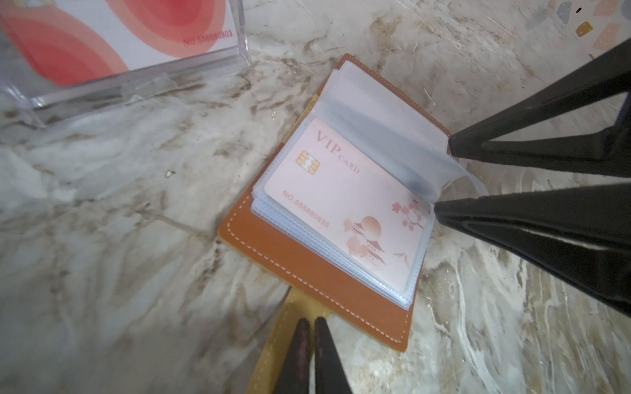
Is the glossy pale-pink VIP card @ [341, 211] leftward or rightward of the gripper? right
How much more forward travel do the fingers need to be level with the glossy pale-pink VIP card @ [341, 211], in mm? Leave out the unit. 40
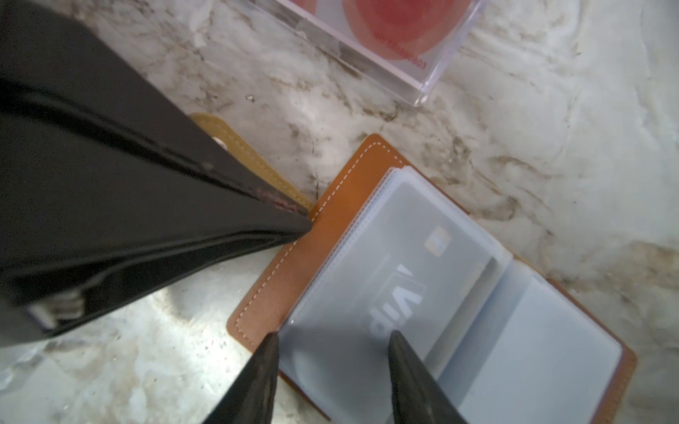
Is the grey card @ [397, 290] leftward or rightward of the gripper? right
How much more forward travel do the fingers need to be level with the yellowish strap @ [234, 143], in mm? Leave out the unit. 50
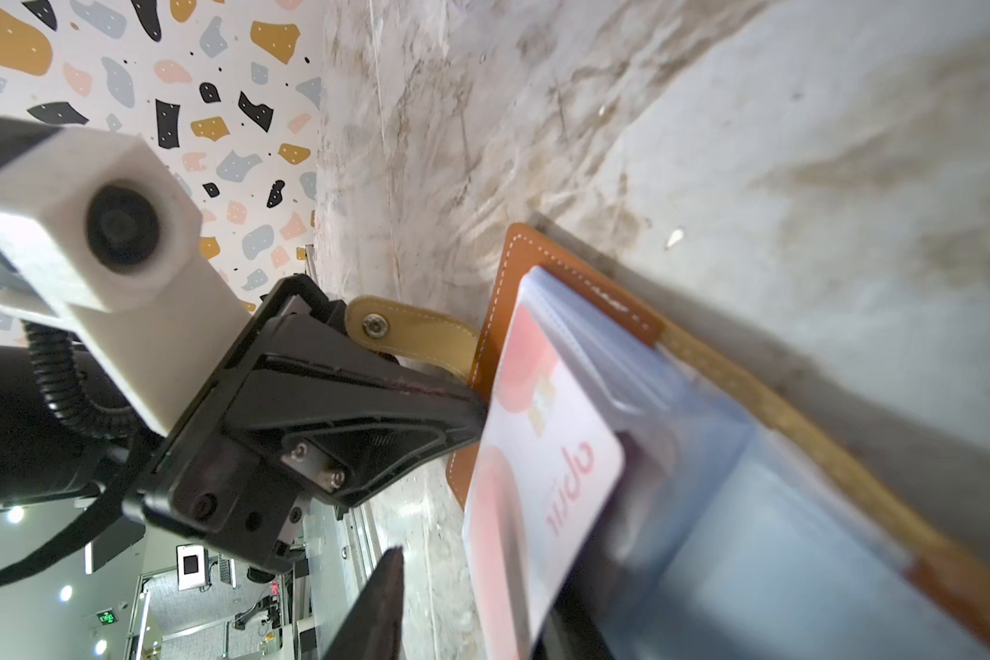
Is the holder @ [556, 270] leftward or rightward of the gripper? right
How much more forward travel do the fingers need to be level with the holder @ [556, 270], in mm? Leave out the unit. 34
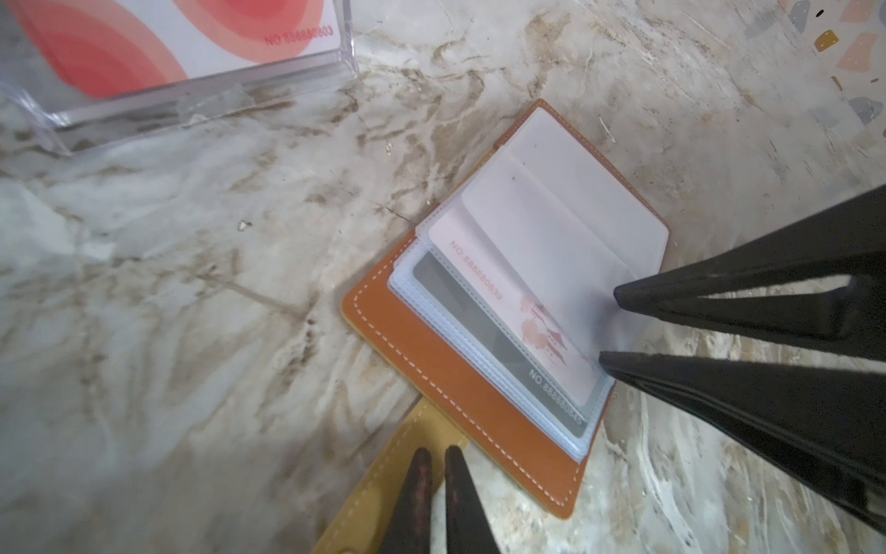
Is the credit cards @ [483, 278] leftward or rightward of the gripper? right
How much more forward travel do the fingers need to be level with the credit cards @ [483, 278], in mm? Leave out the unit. 45
